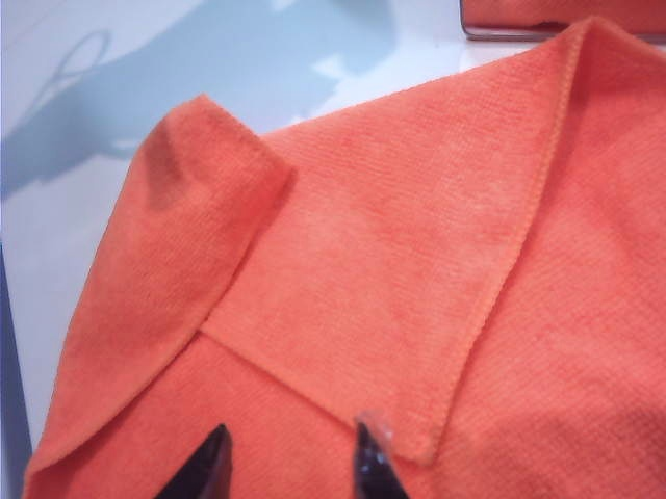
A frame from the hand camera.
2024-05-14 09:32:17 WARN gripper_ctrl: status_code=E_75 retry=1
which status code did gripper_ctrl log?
The status code logged was E_75.

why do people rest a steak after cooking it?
Resting lets the juices settle so less runs out when you cut it.

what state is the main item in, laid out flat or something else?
It's partly folded, with its corners turned over on top of itself.

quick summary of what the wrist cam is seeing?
An orange cloth lies on a pale surface, with dark gripper tips at the bottom edge and a shadow at the upper left.

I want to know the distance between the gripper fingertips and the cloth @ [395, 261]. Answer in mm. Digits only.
85

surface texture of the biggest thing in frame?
fuzzy with fine ribbing

